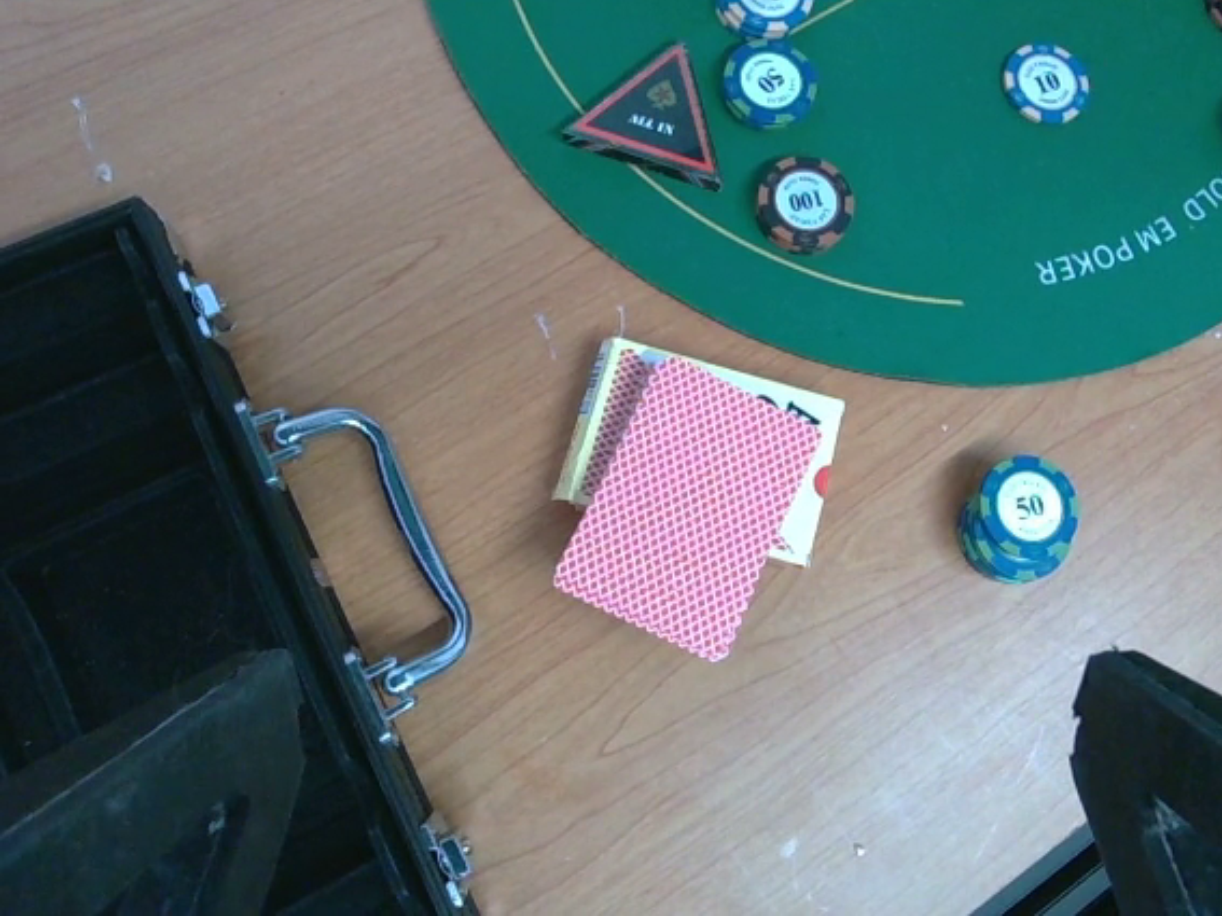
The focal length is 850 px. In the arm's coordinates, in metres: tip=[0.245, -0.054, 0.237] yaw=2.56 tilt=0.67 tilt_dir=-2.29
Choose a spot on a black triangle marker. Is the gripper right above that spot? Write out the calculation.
Black triangle marker: pixel (649, 123)
Going straight down, the gripper lands at: (620, 629)
Gap right in the picture ≈ 0.008 m
Gap up in the picture ≈ 0.201 m
Picture right, in the arm's axes = (cos(yaw), sin(yaw)) = (cos(2.56), sin(2.56)) = (-0.836, 0.549)
Picture up, in the arm's axes = (-sin(yaw), cos(yaw)) = (-0.549, -0.836)
Move = gap right · picture right + gap up · picture up = 0.008 · (-0.836, 0.549) + 0.201 · (-0.549, -0.836) = (-0.117, -0.164) m
New position = tip + move = (0.245, -0.054) + (-0.117, -0.164) = (0.128, -0.218) m
Length of the move = √((-0.117)² + (-0.164)²) = 0.201 m
Lined up (within 0.02 m)? 0.201 ≥ 0.02, so no
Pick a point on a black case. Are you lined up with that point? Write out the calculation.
Black case: pixel (156, 544)
Going straight down, the gripper lands at: (620, 629)
Gap right in the picture ≈ -0.164 m
Gap up in the picture ≈ 0.029 m
Picture right, in the arm's axes = (cos(yaw), sin(yaw)) = (cos(2.56), sin(2.56)) = (-0.836, 0.549)
Picture up, in the arm's axes = (-sin(yaw), cos(yaw)) = (-0.549, -0.836)
Move = gap right · picture right + gap up · picture up = -0.164 · (-0.836, 0.549) + 0.029 · (-0.549, -0.836) = (0.121, -0.114) m
New position = tip + move = (0.245, -0.054) + (0.121, -0.114) = (0.366, -0.168) m
Length of the move = √(0.121² + (-0.114)²) = 0.166 m
Lined up (within 0.02 m)? 0.166 ≥ 0.02, so no
